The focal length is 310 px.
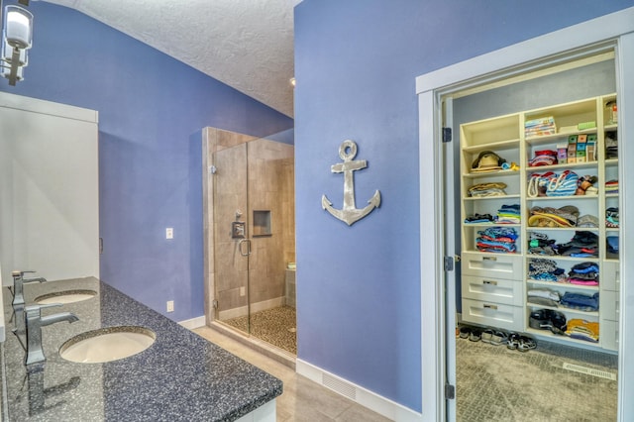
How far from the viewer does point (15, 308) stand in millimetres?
1210

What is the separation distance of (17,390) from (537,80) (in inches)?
164

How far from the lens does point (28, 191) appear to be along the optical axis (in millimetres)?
2084

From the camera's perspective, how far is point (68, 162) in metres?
2.27

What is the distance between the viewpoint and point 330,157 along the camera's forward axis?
227 centimetres

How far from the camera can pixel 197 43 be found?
316 centimetres

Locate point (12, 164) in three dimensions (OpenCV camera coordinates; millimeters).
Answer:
(-1999, -302, 2043)

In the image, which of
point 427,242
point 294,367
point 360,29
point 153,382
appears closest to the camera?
point 153,382

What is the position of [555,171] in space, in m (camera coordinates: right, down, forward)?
(2.29, -0.38, 2.99)

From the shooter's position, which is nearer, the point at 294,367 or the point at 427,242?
the point at 427,242

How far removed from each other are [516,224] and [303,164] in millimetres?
2242

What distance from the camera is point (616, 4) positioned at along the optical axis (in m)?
1.25

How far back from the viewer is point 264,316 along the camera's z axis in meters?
3.65

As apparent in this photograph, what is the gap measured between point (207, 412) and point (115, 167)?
3037 millimetres

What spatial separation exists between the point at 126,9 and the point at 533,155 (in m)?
4.09

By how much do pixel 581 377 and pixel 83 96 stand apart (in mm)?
4767

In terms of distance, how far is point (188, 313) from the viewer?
11.6 ft

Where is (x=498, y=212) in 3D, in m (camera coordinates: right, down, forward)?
(1.89, 0.02, 3.24)

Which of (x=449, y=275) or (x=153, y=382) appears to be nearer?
(x=153, y=382)

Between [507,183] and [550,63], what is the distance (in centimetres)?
218

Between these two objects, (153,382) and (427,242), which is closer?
(153,382)

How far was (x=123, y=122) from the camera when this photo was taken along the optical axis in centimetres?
310

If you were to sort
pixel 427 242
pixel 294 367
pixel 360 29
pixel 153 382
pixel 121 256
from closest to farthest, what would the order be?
pixel 153 382 < pixel 427 242 < pixel 360 29 < pixel 294 367 < pixel 121 256
